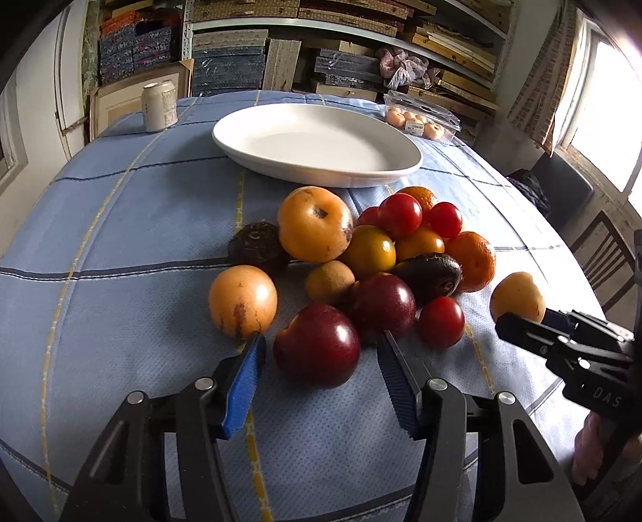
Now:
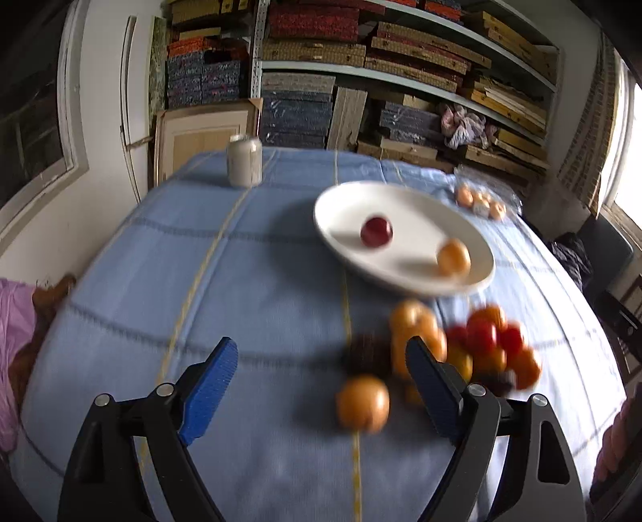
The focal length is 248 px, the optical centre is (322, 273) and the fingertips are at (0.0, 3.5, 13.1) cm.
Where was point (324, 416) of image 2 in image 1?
[201, 319]
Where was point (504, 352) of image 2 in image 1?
[438, 237]
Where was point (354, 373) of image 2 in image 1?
[234, 265]
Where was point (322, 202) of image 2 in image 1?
[224, 120]
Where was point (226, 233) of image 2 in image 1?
[134, 168]
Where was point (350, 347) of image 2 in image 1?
[235, 238]
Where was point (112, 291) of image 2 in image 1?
[28, 246]
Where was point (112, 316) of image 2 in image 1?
[27, 268]
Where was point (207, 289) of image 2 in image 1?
[107, 218]
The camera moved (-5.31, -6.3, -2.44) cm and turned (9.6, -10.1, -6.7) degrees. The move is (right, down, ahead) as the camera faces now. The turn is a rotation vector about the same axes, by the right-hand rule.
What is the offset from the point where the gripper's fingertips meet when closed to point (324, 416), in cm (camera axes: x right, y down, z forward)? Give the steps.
Match in image 1: (201, 319)
Lens distortion: too large to triangulate
Depth ≈ 16.2 cm
Right of the camera ≈ 0.2 cm
Down from the camera ≈ 10.6 cm
From the fingertips = (right, down, depth) - fingertips = (0.2, 10.6, 16.2) - (0.0, 3.5, 13.1) = (0.2, 7.1, 3.1) cm
Would closing now pinch that exact spot? no
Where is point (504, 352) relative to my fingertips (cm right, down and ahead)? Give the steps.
Match in image 1: (438, 237)
Lens distortion: too large to triangulate
Depth ≈ 17.4 cm
Right of the camera ≈ 16.8 cm
Down from the camera ≈ 7.3 cm
From the fingertips = (right, down, depth) - fingertips = (16.8, 7.3, 17.4) - (0.0, 3.5, 13.1) = (16.8, 3.8, 4.3) cm
Would closing now pinch that exact spot? no
